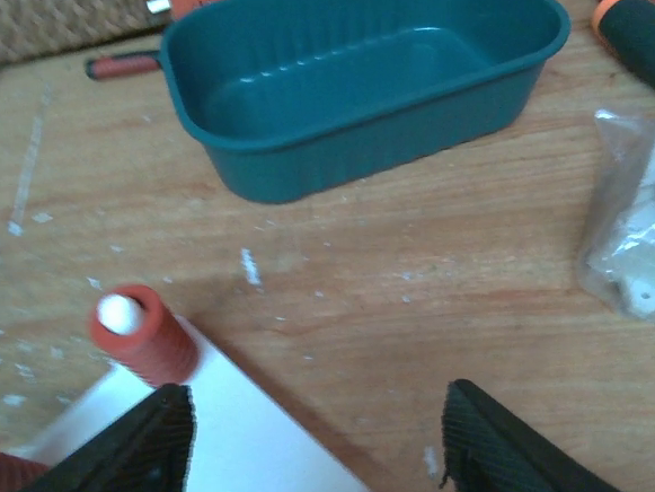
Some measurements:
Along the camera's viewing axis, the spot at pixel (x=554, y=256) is 24.9 cm out.
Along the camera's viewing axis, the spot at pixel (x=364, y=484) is 19.0 cm out.
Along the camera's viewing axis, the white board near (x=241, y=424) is 19.4 cm out.
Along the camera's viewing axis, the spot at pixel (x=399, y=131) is 25.8 cm out.
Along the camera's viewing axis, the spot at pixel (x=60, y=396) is 22.2 cm out.
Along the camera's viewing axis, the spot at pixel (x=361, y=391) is 21.4 cm out.
